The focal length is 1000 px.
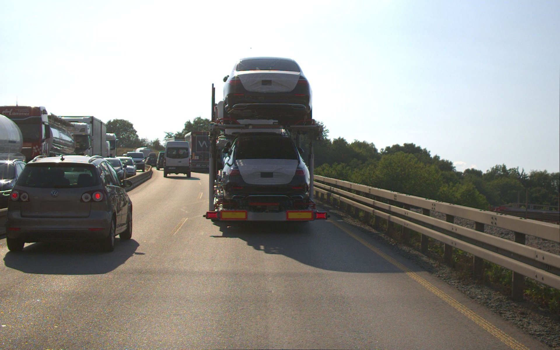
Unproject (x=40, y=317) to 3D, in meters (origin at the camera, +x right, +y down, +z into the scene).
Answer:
(-2.31, 1.41, 9.70)

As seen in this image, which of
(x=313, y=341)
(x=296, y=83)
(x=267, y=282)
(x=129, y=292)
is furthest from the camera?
(x=296, y=83)

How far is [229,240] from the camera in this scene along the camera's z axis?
19.2 m

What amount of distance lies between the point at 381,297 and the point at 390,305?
641 mm

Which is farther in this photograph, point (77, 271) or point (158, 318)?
point (77, 271)

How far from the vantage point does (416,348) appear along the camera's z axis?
8.28 m

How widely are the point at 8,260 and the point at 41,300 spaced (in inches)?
171

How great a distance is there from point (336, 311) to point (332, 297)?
1171 mm

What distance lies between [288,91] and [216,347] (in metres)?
12.3

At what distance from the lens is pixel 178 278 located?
1312cm

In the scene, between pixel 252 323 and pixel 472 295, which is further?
pixel 472 295

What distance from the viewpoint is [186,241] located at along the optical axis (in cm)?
1877

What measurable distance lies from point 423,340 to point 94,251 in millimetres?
8854

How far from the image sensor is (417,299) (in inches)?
443

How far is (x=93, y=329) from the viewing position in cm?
914

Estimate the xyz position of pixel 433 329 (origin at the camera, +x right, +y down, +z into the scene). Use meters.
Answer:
(1.46, 1.47, 9.34)

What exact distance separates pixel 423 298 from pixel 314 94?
935 cm

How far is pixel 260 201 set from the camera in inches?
891

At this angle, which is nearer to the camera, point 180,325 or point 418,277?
point 180,325

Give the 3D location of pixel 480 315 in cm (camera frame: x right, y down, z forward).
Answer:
(204, 145, 1011)

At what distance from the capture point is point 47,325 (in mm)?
9282

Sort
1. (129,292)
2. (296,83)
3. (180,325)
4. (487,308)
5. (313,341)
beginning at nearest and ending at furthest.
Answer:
(313,341), (180,325), (487,308), (129,292), (296,83)

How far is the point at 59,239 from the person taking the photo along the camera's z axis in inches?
601
